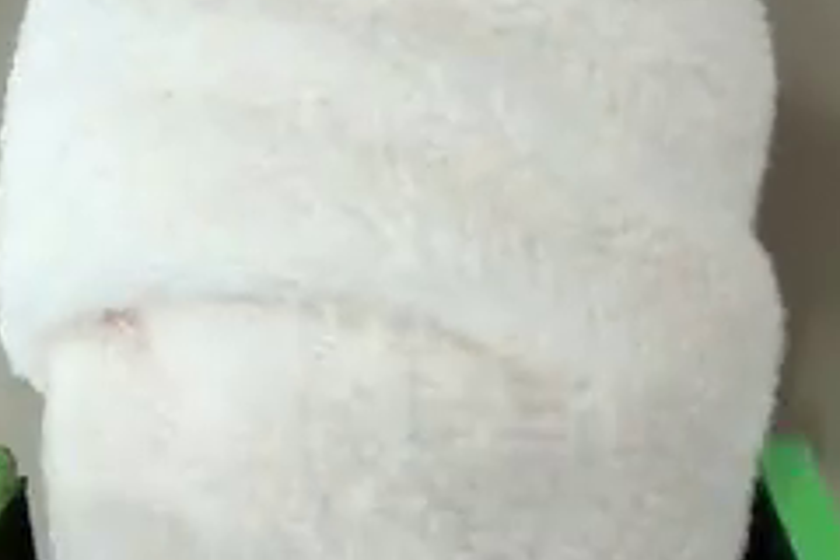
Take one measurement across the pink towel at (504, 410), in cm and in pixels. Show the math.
True span ~ 6.6 cm
Edge pixels: (42, 430), (776, 399)
Span in pixels = sqrt((776 - 42)**2 + (430 - 399)**2) = 735 px
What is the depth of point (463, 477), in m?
0.099
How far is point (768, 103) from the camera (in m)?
0.109
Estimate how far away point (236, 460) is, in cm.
9.9
